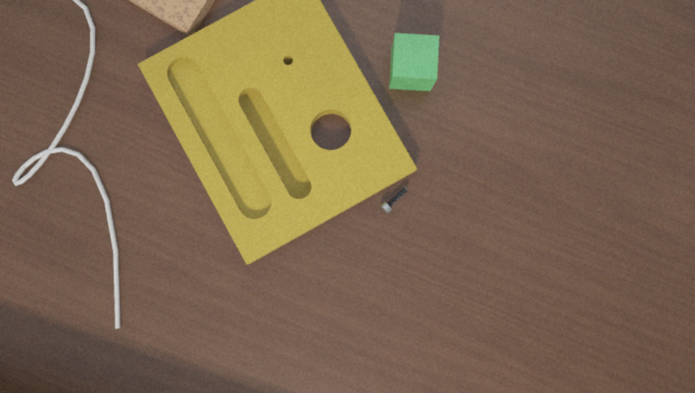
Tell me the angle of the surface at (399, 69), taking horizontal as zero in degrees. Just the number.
0
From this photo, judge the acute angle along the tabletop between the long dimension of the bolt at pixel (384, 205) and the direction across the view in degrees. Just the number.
43
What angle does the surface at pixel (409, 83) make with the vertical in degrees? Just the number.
0
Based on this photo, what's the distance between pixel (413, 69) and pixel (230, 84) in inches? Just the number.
5
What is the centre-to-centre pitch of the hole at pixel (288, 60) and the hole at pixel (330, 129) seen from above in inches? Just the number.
2
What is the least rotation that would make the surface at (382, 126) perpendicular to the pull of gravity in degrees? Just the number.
0
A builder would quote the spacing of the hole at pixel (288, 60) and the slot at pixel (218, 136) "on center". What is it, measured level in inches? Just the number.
3
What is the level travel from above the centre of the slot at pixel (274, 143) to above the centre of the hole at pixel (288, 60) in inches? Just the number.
2
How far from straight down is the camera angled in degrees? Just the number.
4
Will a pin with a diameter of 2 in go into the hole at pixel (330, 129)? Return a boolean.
False
